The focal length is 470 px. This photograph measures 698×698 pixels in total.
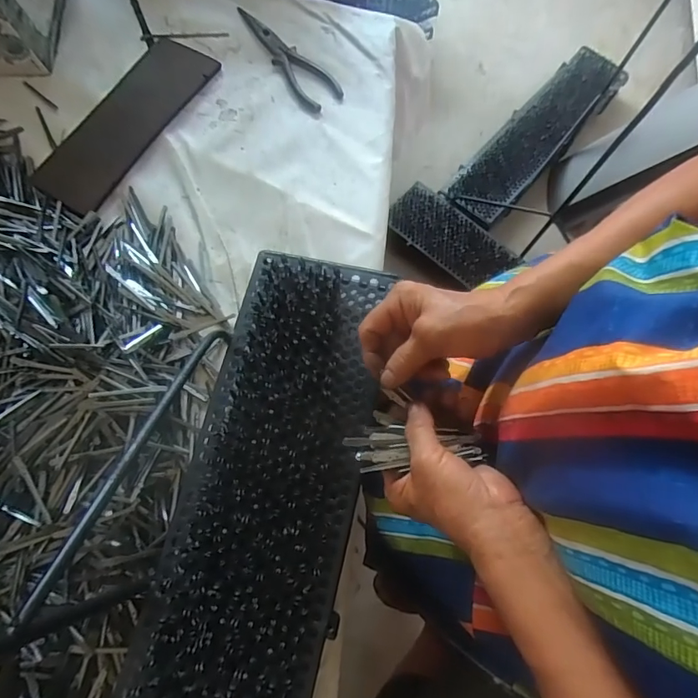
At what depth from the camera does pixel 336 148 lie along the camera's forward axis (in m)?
0.569

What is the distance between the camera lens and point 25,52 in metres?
0.558

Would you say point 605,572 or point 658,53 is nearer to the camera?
point 605,572

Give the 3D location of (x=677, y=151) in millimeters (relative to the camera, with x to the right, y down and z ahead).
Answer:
(660, -397, 939)

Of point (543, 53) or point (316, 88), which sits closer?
point (316, 88)

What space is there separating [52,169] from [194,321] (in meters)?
0.254

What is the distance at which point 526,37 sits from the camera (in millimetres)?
1392

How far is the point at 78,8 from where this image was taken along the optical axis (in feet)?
2.020

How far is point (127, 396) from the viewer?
17.58 inches

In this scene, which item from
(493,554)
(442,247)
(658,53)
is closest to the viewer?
(493,554)

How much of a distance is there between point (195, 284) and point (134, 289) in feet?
0.206

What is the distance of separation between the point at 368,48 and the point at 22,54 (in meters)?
0.421

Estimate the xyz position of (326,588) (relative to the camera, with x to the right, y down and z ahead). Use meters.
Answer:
(-0.018, 0.187, 0.366)

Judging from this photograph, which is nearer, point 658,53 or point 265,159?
point 265,159

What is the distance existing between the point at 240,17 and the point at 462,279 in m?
0.635

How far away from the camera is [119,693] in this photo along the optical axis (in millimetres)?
353

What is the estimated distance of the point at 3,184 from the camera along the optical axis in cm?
53.8

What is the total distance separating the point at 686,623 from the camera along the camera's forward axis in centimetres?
20.2

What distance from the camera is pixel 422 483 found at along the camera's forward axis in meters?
0.327

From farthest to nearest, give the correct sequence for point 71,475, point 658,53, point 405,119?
point 658,53 → point 405,119 → point 71,475

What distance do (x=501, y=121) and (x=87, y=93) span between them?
108.7 centimetres

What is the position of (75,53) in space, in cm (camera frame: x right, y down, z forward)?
(-35.4, -38.2, 60.5)

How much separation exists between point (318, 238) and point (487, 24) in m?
1.262
